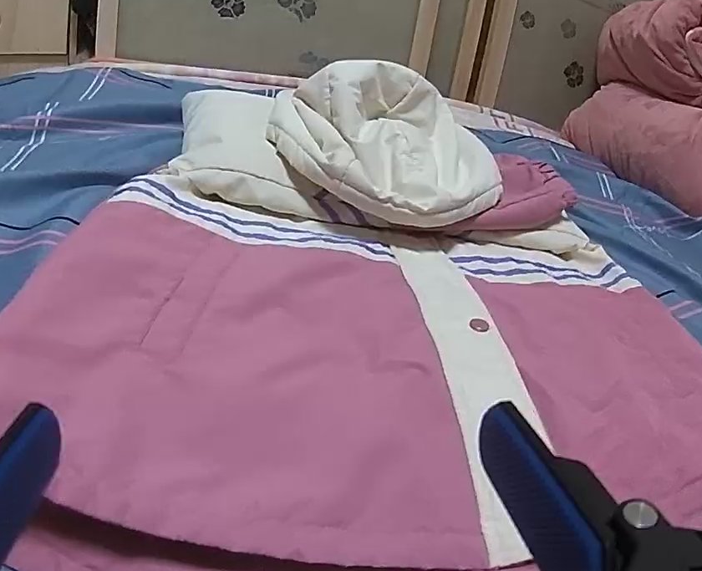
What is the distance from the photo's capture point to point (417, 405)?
279 mm

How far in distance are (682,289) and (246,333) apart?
55.2cm

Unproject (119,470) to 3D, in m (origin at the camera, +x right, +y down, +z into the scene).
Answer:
(-0.088, 0.074, 0.177)

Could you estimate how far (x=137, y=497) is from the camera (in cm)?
17.2

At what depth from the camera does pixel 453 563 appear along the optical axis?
0.672 feet

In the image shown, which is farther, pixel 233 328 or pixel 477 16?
pixel 477 16

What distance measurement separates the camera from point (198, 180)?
0.43 meters

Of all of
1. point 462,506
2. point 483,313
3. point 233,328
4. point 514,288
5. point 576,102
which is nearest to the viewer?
point 462,506

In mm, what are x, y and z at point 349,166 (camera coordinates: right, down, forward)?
(0, -101, 430)

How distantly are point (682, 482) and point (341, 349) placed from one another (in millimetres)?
252

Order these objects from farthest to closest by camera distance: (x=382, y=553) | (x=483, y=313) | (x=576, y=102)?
(x=576, y=102) → (x=483, y=313) → (x=382, y=553)

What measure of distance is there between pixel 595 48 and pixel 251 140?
1.30 meters

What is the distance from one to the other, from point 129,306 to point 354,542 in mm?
173

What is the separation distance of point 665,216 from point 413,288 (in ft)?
2.31

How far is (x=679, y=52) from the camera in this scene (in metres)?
0.85

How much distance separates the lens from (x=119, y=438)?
0.19 metres

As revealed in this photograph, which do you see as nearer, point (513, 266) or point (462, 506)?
point (462, 506)

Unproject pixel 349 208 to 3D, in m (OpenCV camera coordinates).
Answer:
(-0.001, -0.069, 0.458)

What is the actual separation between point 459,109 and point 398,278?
0.90m

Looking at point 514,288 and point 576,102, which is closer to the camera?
point 514,288

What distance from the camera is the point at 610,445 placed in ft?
0.94

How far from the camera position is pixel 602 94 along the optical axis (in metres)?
1.12

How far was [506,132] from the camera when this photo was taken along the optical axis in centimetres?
105.6
